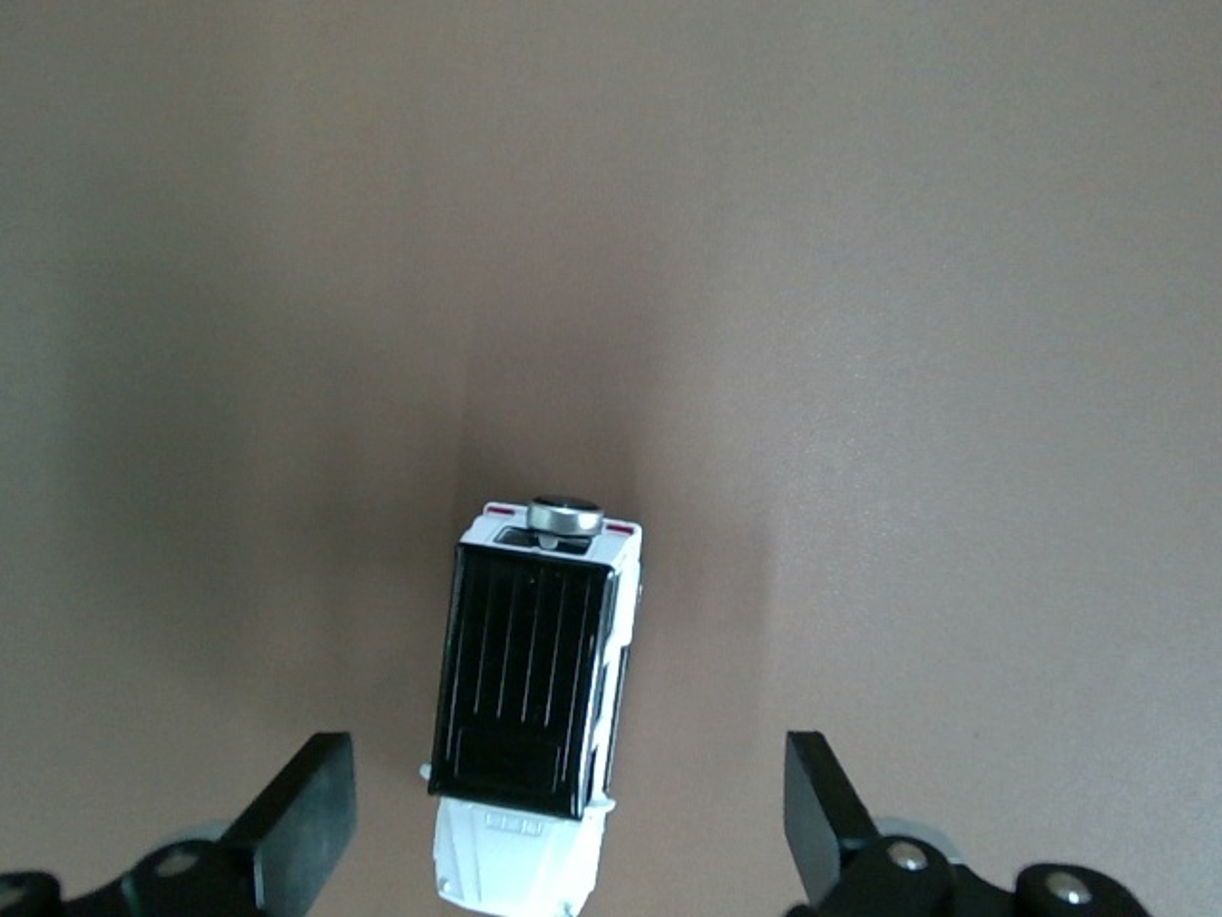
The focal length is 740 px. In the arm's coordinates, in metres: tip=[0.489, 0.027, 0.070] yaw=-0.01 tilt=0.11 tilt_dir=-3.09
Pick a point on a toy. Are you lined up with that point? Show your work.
Toy: at (545, 597)
Where the gripper would land: (590, 691)
Error right in the image ≈ -0.011 m
Error up in the image ≈ 0.025 m
Image right, in the arm's axes = (cos(yaw), sin(yaw)) = (cos(-0.01), sin(-0.01)) = (1.000, -0.010)
Image up, in the arm's axes = (-sin(yaw), cos(yaw)) = (0.010, 1.000)
Move = error right × image right + error up × image up = -0.011 × (1.000, -0.010) + 0.025 × (0.010, 1.000) = (-0.011, 0.025) m
New position = tip + move = (0.489, 0.027) + (-0.011, 0.025) = (0.478, 0.052) m
Distance to move = √((-0.011)² + 0.025²) = 0.027 m
Lined up (within 0.02 m)? 0.027 ≥ 0.02, so no
